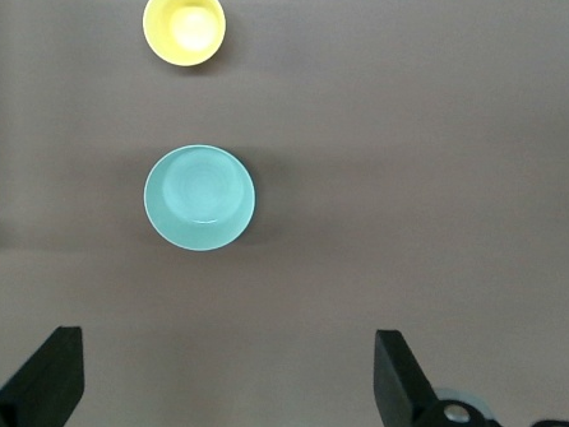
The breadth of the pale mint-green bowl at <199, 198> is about 0.13m.
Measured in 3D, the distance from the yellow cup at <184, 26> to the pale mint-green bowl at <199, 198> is 0.20m.
